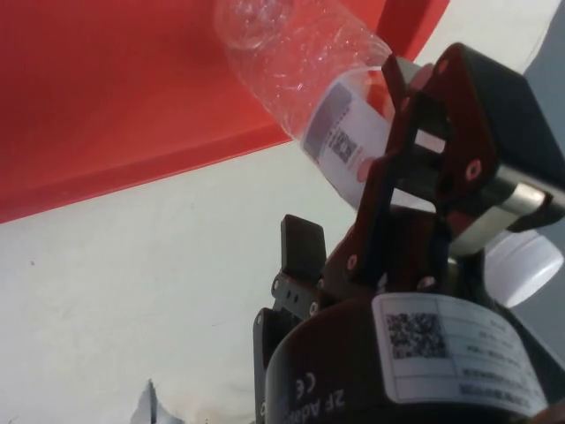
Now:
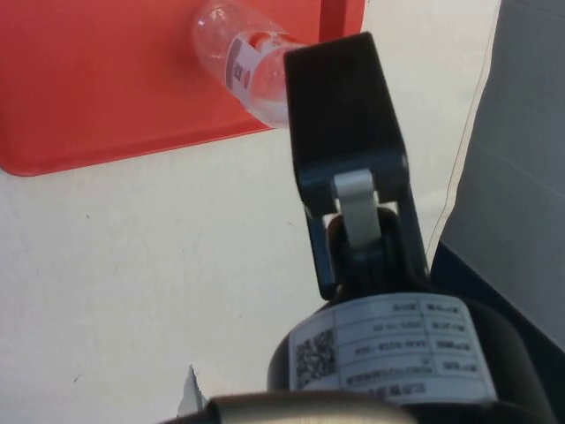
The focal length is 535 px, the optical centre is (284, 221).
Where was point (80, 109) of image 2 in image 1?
[33, 134]
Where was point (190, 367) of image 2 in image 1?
[148, 381]
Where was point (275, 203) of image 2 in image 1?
[278, 214]
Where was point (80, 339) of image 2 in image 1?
[18, 388]
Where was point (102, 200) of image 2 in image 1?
[58, 241]
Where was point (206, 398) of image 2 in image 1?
[163, 405]
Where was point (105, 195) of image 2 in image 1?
[62, 235]
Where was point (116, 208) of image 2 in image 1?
[77, 247]
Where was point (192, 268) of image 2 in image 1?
[167, 293]
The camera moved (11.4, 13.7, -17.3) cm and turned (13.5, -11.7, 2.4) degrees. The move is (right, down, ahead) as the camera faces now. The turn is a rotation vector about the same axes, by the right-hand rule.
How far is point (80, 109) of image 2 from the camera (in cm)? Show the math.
In image 1: (33, 134)
Lens distortion: small
With the camera's turn undone = (33, 134) rotated by (-13.5, 11.7, -2.4) degrees = (157, 270)
Disparity in y = 270 - 109 = 161 px
Pixels from centre = 270 - 221 = 49 px
Depth = (focal length * move down - pixels from centre * move ahead) / disparity = (535 * 13.7 - 49 * (-17.3)) / 161 = (7329.5 - (-847.7)) / 161 = 8177.2 / 161 = 50.8 cm
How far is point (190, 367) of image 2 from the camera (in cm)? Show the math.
In image 1: (148, 381)
Lens distortion: small
With the camera's turn undone = (148, 381) rotated by (-13.5, 11.7, -2.4) degrees = (262, 528)
Disparity in y = 528 - 367 = 161 px
Pixels from centre = 528 - 221 = 307 px
Depth = (focal length * move down - pixels from centre * move ahead) / disparity = (535 * 13.7 - 307 * (-17.3)) / 161 = (7329.5 - (-5311.1)) / 161 = 12640.6 / 161 = 78.5 cm
